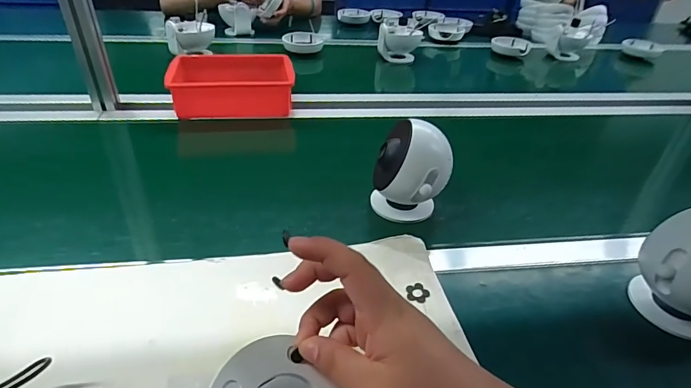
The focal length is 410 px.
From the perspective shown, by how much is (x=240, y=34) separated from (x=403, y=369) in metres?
1.264

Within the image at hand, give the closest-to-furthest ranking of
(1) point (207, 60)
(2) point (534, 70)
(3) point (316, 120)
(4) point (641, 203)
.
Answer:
(1) point (207, 60) < (3) point (316, 120) < (4) point (641, 203) < (2) point (534, 70)

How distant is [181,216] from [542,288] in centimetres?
82.3

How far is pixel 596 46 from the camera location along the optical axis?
1.409m

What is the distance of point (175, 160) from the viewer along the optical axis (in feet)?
3.078

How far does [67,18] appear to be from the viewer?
70.4 cm

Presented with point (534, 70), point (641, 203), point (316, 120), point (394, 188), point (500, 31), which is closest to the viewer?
point (394, 188)

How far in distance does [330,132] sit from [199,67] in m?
0.327

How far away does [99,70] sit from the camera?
0.765 meters

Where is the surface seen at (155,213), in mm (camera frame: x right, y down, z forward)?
(-453, 46, 977)

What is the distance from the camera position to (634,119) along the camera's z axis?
3.912ft

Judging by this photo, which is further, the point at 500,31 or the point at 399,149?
the point at 500,31

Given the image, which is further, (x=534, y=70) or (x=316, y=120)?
(x=534, y=70)

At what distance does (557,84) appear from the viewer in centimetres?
132.6

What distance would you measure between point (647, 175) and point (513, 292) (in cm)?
99.2

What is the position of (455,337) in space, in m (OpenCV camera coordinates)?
(0.115, 0.151, 0.433)

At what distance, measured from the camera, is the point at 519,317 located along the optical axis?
44.3 cm

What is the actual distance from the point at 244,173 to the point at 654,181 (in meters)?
1.137

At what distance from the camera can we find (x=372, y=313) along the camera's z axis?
0.710 ft

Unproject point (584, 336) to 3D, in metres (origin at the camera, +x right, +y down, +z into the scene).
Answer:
(0.250, 0.149, 0.433)

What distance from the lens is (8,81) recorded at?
1.422 m

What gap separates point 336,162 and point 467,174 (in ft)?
2.480

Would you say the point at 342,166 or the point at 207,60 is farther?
the point at 342,166
